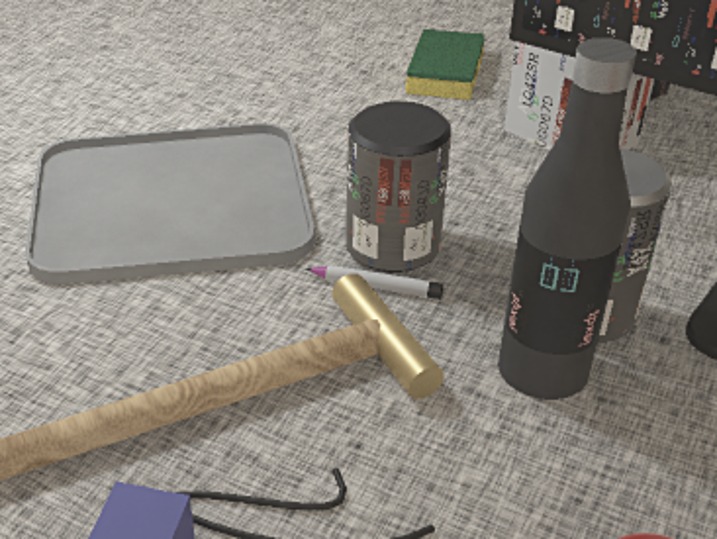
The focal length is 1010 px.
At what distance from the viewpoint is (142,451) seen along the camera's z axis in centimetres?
62.6

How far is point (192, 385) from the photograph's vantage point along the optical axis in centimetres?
64.0

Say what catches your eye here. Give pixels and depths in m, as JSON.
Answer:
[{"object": "can", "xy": [396, 185], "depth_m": 0.727}, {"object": "tray", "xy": [167, 204], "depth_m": 0.842}]

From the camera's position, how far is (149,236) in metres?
0.81

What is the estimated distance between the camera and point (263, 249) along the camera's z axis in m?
0.79

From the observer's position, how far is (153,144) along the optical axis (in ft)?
3.02

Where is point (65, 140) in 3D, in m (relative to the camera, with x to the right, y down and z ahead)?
(-0.268, -0.118, 0.905)

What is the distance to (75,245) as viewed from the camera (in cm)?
79.3

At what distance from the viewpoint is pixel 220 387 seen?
644mm

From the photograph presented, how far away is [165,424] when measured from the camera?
635 mm
